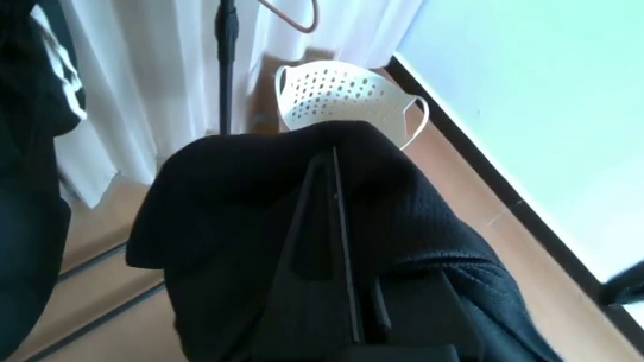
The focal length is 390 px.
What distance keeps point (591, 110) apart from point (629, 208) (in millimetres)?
314

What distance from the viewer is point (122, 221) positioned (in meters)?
1.146

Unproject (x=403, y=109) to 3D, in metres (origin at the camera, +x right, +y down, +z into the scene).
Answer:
(0.255, -0.225, 1.232)

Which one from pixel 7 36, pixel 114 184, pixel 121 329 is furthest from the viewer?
pixel 114 184

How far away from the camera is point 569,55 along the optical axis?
1.120 metres

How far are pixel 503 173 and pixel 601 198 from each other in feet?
1.087

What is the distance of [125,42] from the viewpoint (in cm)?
82.5

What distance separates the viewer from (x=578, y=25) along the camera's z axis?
3.516 feet

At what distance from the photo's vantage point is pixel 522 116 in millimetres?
1321

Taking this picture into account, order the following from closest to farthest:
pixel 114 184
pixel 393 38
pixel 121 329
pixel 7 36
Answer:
1. pixel 7 36
2. pixel 121 329
3. pixel 114 184
4. pixel 393 38

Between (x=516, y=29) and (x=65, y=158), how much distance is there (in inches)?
51.49

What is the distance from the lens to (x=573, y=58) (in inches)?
44.00

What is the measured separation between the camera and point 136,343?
1.013 meters

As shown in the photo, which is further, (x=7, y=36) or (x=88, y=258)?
(x=88, y=258)

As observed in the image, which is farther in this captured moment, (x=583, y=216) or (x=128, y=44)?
(x=583, y=216)

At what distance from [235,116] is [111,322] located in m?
0.685

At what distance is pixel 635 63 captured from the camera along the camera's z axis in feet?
3.296

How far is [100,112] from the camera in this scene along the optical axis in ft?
2.875

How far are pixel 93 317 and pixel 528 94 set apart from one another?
1445 mm

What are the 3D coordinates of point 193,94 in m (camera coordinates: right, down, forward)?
(-0.345, -0.232, 1.035)

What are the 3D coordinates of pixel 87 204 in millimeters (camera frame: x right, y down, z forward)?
(-660, 67, 1081)

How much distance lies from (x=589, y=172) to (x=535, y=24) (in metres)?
0.485

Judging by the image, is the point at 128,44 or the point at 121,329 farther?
the point at 121,329
